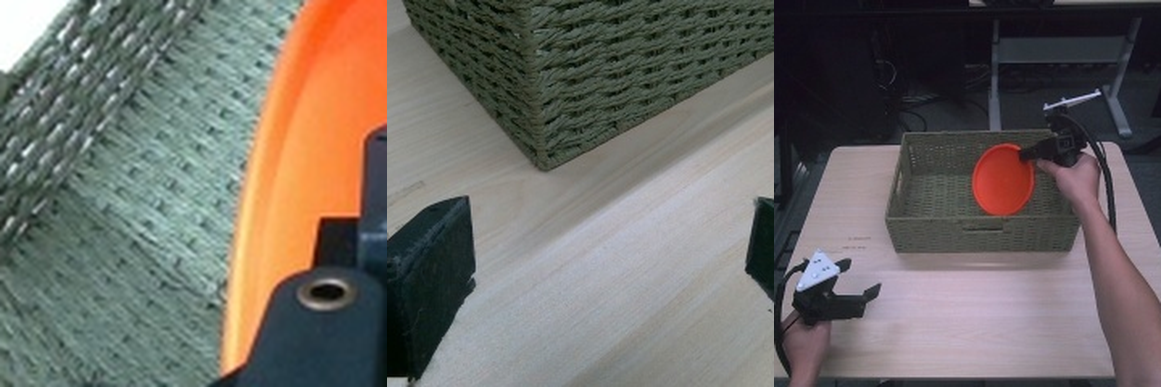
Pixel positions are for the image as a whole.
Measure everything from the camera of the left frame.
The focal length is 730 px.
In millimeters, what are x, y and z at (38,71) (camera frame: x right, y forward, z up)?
(-68, 358, 57)

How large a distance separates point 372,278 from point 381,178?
1.8 centimetres

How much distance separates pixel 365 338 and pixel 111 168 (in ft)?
1.085

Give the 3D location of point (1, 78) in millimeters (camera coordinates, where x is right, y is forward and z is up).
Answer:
(-81, 350, 52)

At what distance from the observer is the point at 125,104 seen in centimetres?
39.9

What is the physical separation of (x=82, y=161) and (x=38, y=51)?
68 millimetres

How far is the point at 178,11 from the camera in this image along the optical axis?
39.1 cm

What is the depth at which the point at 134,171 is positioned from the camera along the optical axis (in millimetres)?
380

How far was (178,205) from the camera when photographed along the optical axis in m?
0.356

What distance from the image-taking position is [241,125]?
1.158 ft

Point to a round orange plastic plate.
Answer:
[348, 158]

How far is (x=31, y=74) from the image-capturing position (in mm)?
358

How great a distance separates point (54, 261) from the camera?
1.264 ft

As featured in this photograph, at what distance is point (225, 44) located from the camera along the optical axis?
0.378 m
